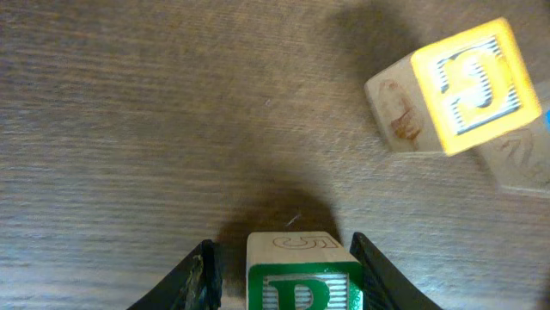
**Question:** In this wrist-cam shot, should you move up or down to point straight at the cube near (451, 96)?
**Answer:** up

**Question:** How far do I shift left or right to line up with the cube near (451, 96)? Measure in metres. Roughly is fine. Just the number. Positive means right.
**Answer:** 0.05

